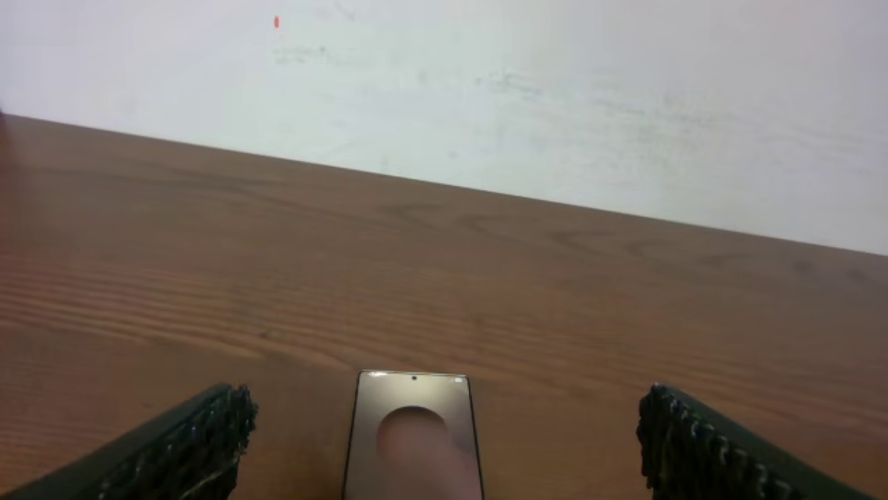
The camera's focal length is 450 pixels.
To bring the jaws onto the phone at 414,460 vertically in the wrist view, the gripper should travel 15.4 cm down.
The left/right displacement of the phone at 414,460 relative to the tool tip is 1.9 cm to the left.
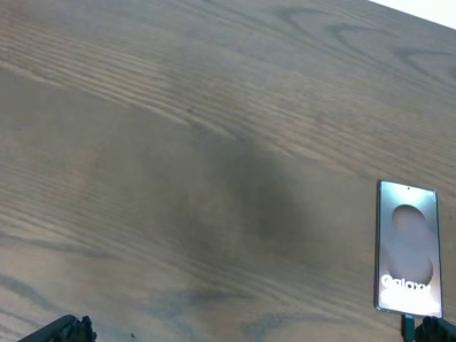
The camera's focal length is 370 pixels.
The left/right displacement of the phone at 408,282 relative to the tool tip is 17.4 cm to the right.
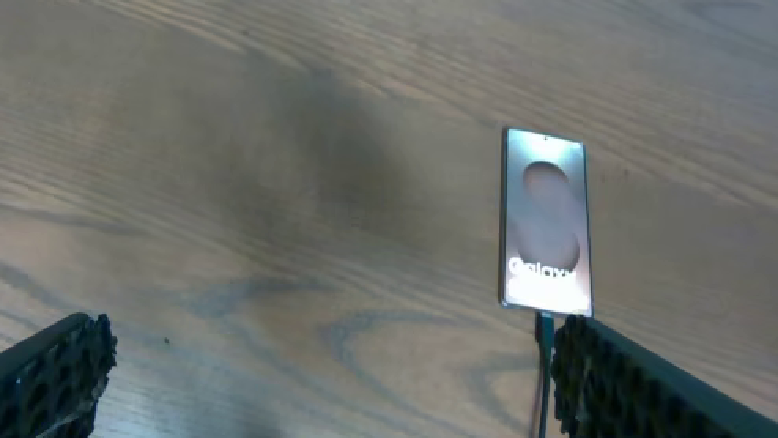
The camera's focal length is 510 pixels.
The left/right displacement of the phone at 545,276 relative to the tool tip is 17.3 cm to the right.
